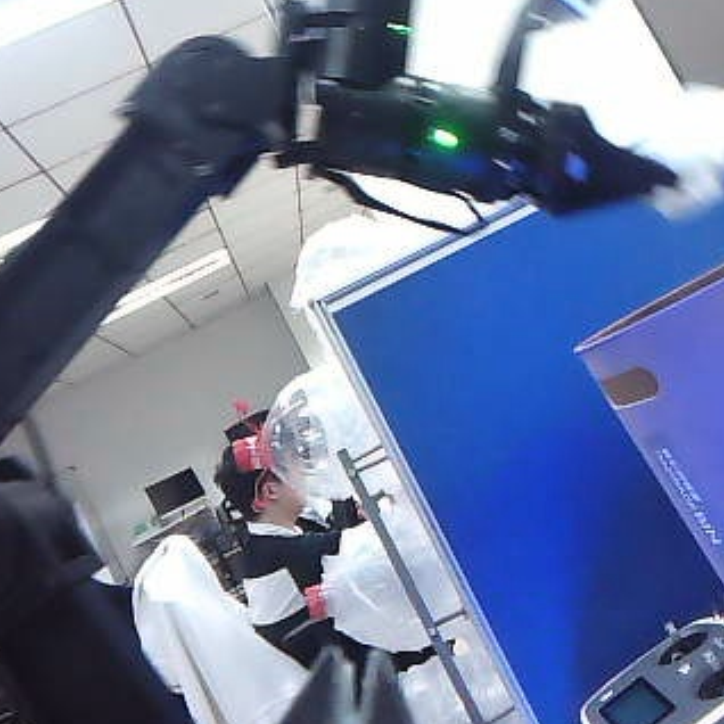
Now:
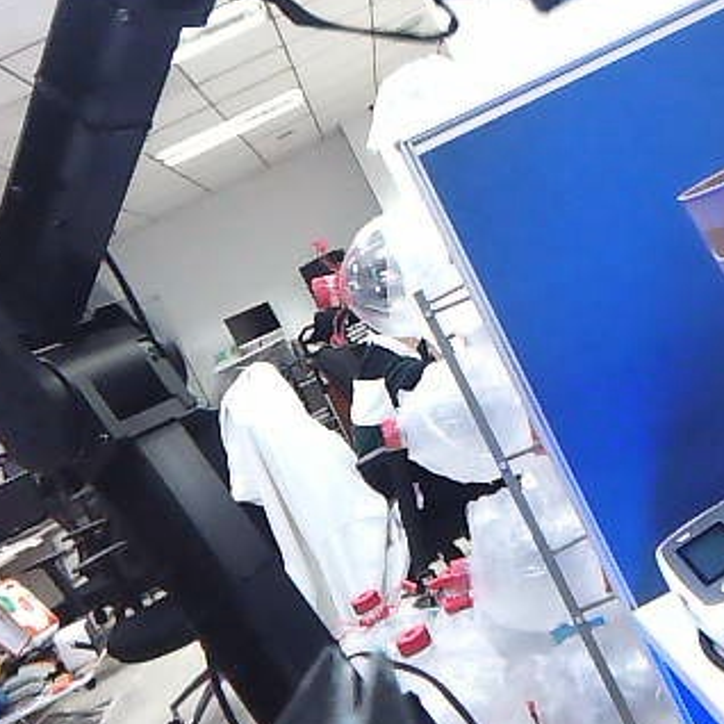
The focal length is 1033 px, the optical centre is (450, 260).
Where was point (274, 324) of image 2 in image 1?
[198, 491]
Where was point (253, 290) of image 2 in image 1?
[176, 455]
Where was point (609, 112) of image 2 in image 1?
[515, 268]
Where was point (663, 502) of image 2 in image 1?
[584, 661]
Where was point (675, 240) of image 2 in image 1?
[576, 394]
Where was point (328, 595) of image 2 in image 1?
out of view
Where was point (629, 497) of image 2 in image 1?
[551, 656]
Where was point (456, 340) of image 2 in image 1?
[381, 499]
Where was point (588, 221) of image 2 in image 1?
[499, 374]
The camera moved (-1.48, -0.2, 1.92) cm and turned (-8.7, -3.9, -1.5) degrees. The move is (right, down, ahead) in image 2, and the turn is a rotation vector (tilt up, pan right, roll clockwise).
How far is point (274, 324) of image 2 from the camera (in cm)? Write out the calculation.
Match in image 1: (198, 491)
Lens distortion: small
Without the rotation = (198, 491) rotated by (8.7, 3.9, 1.5) degrees = (272, 323)
Parallax in x = 272 − 274 = -2 px, too small to triangulate
Estimated depth ≈ 493.5 cm
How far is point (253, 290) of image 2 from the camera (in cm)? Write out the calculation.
Match in image 1: (176, 455)
Lens distortion: small
Without the rotation = (176, 455) rotated by (8.7, 3.9, 1.5) degrees = (251, 288)
Parallax in x = 251 − 253 = -2 px, too small to triangulate
Estimated depth ≈ 494.0 cm
